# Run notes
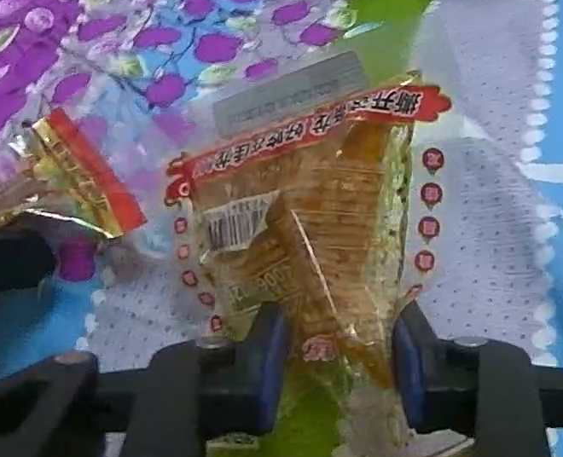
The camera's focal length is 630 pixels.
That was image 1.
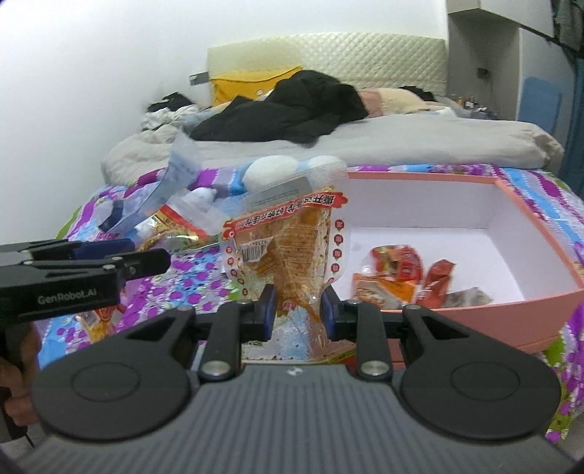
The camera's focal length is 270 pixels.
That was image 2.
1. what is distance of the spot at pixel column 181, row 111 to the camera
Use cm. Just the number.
174.2
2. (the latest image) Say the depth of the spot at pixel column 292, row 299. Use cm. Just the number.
13.5
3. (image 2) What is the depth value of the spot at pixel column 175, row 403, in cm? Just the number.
4.1
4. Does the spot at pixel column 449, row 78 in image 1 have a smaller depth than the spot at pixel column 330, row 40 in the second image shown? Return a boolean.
True
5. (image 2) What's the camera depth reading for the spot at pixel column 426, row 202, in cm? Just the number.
46.5
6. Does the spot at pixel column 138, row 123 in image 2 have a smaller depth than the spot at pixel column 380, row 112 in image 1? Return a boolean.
False
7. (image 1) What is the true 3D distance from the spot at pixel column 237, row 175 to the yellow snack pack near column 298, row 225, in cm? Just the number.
2.4
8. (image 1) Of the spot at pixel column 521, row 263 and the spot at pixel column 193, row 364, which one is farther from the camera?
spot at pixel column 521, row 263
